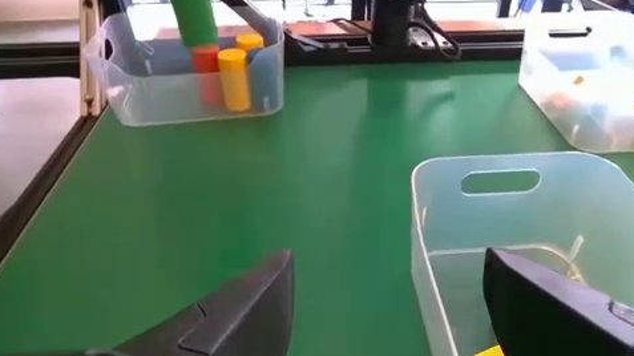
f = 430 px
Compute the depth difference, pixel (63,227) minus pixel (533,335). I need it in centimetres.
Approximately 28.4 centimetres.

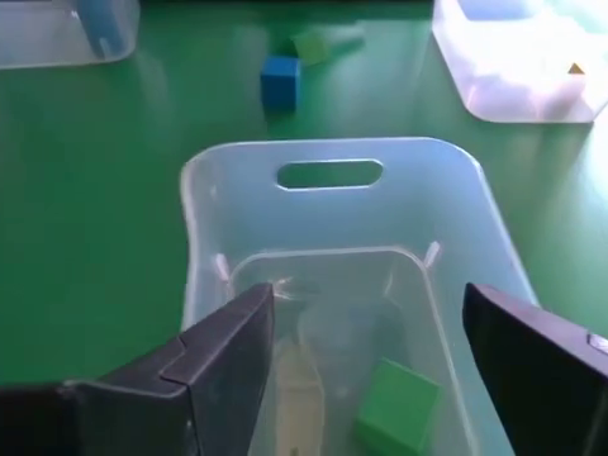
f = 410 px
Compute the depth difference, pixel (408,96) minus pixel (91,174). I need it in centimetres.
Approximately 6.1 centimetres.

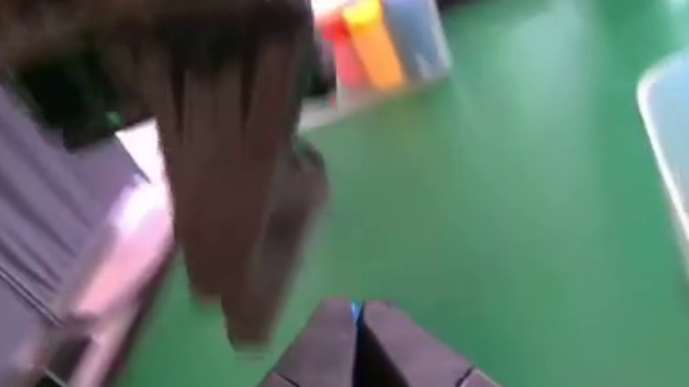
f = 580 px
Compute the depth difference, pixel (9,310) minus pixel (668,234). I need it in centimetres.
Approximately 172.6 centimetres.

